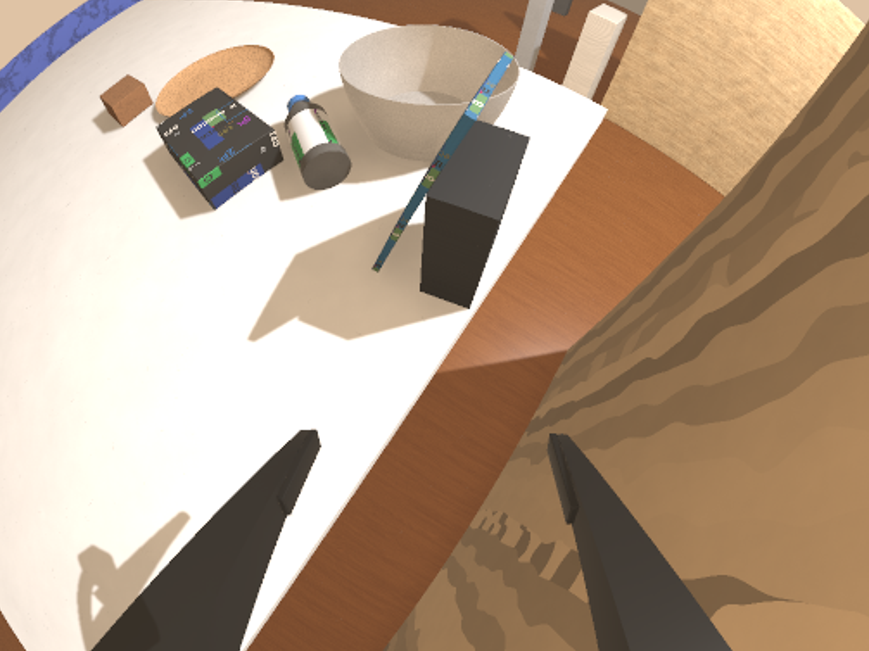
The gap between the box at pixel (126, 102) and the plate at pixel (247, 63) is 2.0 centimetres.
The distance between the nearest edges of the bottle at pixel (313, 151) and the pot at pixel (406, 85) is 2.8 centimetres.
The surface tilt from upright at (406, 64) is 17 degrees.
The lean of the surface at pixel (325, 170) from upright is 0 degrees.
